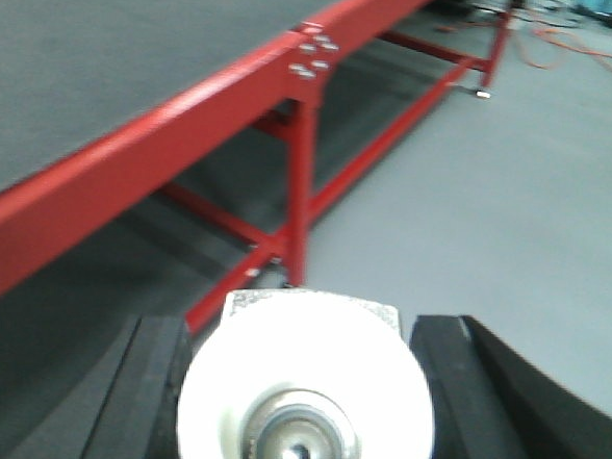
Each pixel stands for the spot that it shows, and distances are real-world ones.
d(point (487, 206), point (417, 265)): 0.37 m
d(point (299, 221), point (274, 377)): 1.12 m
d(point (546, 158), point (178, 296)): 1.37 m
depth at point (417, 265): 1.52 m
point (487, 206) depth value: 1.70 m
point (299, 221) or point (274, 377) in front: point (274, 377)
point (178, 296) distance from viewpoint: 1.40 m
